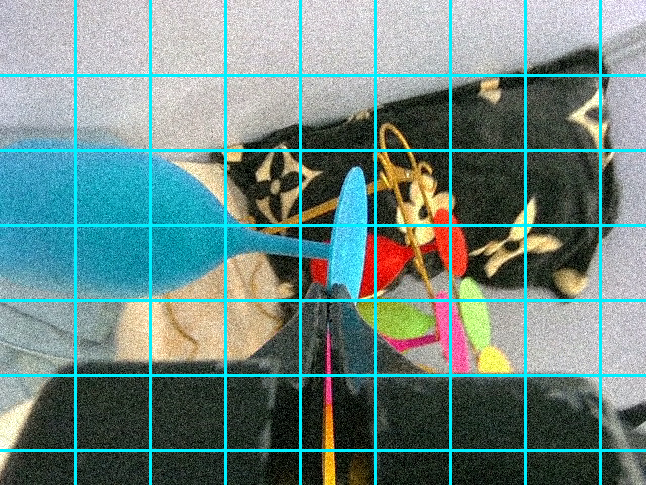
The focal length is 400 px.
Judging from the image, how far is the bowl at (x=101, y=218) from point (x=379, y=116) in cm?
approx. 56.9 cm
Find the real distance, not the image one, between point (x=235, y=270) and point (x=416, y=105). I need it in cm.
approx. 41.3 cm
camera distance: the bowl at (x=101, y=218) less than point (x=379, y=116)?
yes
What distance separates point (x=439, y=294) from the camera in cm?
approx. 33.7 cm
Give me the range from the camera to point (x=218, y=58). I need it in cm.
approx. 41.6 cm
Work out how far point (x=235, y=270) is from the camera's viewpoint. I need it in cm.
approx. 61.8 cm
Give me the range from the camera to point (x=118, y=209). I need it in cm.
approx. 16.2 cm
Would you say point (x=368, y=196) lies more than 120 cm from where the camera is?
no
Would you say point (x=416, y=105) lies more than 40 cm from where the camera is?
yes
